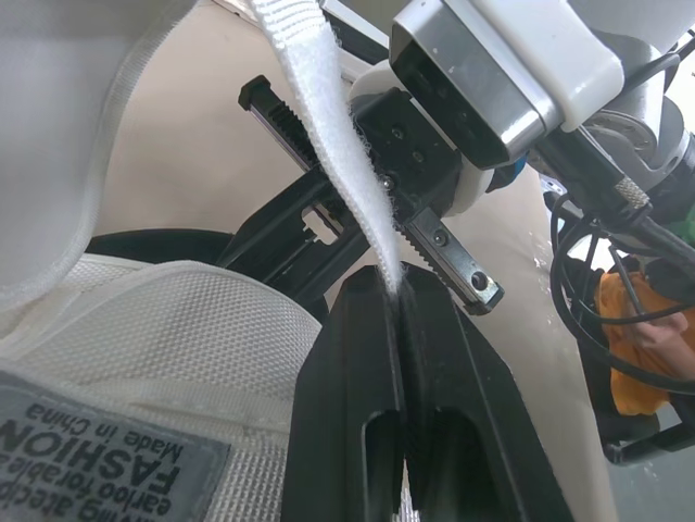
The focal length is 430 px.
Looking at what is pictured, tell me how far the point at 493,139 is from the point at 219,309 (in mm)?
71

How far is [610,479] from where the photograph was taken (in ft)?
0.714

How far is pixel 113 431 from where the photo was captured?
0.072 meters

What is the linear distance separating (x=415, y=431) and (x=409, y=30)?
76 millimetres

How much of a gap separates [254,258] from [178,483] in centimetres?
6.4

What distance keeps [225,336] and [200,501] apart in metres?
0.033

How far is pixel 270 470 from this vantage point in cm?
7.7

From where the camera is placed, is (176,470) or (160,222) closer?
(176,470)

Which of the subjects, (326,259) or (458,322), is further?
(326,259)

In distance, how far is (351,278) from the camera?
8.3cm

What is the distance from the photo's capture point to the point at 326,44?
73 millimetres

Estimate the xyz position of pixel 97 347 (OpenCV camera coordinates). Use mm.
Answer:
(-51, 18, 85)

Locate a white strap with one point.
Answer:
[325, 120]

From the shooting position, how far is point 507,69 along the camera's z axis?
0.083m

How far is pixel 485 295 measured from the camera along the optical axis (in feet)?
0.446

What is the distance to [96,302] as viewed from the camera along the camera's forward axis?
9.5 centimetres

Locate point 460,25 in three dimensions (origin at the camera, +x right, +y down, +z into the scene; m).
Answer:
(0.022, -0.047, 0.084)

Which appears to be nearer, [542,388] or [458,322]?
[458,322]
